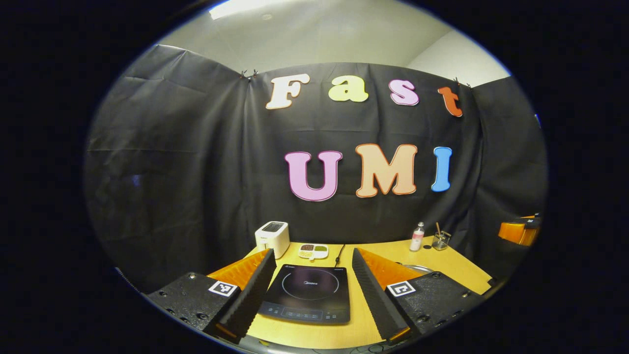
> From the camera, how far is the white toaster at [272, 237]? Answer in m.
Approximately 0.639 meters.
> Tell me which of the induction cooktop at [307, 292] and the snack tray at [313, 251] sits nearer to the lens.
It's the induction cooktop.
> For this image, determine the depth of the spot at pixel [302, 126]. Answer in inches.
Close to 32.9 inches.
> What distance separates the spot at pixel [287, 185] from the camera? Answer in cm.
I'd say 86.8 centimeters.
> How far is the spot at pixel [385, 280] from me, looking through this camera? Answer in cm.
Around 7.7 centimeters.
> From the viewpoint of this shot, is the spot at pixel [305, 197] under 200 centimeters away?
yes
